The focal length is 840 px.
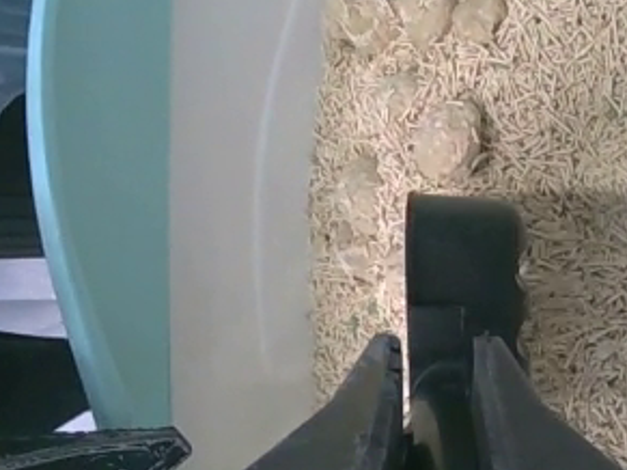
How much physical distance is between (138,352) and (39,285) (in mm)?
183

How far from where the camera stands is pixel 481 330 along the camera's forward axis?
0.17 m

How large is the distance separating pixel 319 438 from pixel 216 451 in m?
0.33

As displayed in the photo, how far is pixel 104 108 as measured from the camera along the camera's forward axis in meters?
0.36

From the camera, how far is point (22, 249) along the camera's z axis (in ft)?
1.50

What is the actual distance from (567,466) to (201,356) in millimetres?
337

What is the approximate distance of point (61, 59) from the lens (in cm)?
34.2

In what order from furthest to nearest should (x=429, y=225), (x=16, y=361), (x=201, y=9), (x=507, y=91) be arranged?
1. (x=201, y=9)
2. (x=16, y=361)
3. (x=507, y=91)
4. (x=429, y=225)

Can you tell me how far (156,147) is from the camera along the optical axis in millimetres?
372

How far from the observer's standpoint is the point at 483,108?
1.053 ft

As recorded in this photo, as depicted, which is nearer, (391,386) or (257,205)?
(391,386)

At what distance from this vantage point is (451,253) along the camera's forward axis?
179 mm

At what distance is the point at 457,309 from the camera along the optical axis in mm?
175

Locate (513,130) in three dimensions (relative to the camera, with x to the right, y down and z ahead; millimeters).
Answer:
(76, -39, 310)

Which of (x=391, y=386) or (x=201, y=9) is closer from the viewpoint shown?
(x=391, y=386)

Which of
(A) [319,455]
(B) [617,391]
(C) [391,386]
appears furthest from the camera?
(B) [617,391]

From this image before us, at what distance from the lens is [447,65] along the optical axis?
0.34 metres

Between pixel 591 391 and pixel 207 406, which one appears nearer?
pixel 591 391

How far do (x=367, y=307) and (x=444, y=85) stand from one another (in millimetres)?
101

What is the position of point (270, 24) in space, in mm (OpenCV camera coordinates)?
(-19, -100, 408)

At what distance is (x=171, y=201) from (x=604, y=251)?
0.19 m

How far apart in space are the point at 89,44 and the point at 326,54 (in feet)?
0.38

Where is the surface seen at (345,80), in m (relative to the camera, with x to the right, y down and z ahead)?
(0.016, -0.072, 0.399)
